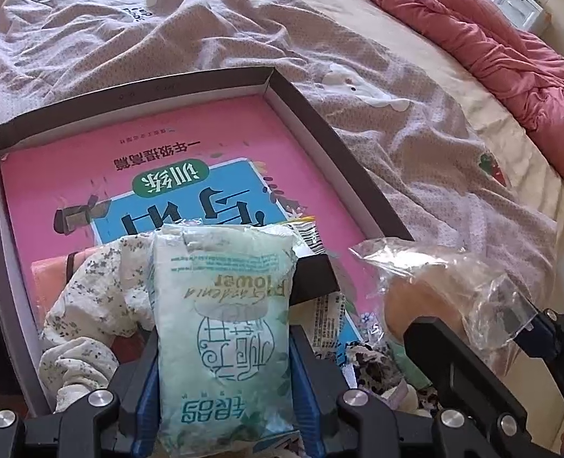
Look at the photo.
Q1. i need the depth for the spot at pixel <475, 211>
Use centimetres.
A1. 29.7 cm

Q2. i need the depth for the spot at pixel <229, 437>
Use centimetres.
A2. 8.8 cm

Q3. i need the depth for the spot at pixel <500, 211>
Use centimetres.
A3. 31.9 cm

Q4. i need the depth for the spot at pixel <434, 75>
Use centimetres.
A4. 46.1 cm

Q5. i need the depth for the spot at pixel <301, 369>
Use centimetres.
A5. 9.4 cm

